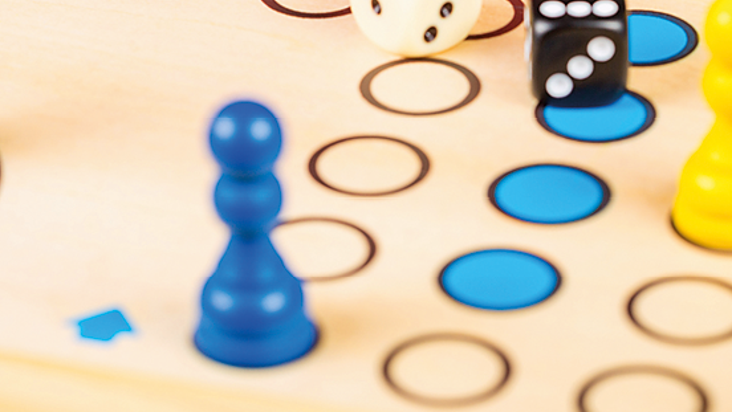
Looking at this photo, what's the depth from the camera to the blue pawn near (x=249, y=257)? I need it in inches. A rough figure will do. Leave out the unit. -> 11
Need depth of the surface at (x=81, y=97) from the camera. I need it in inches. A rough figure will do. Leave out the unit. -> 12
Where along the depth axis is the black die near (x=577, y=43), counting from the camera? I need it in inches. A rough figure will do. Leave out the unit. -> 12
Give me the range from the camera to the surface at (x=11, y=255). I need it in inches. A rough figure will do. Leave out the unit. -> 11
